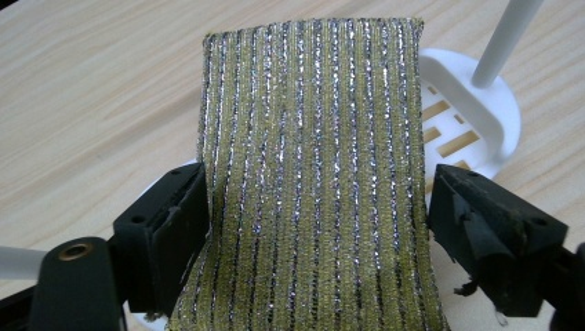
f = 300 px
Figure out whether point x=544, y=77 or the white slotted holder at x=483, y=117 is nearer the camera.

The white slotted holder at x=483, y=117

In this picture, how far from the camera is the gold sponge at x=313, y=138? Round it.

10 centimeters

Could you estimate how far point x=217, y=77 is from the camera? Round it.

11 centimeters

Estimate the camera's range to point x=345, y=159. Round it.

9 centimeters

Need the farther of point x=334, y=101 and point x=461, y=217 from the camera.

Point x=334, y=101

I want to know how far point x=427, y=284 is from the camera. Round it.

8 centimeters

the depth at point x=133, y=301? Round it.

7 centimeters

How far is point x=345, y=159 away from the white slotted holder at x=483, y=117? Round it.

6 centimeters

